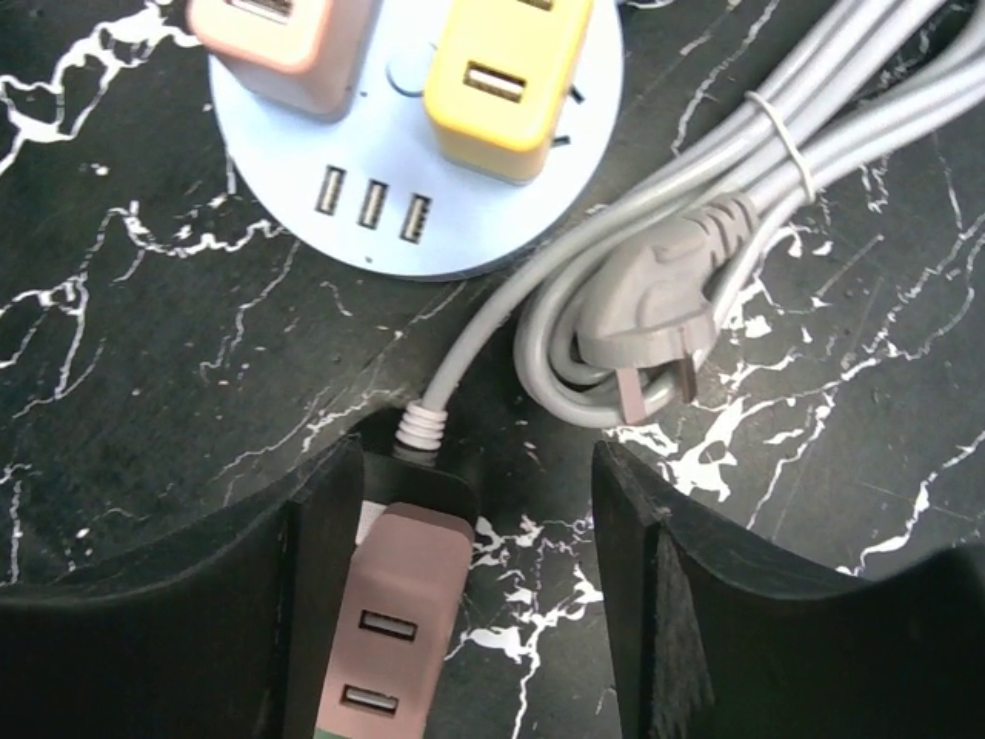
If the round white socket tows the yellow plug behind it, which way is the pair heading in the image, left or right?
left

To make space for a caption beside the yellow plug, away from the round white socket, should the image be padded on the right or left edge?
right

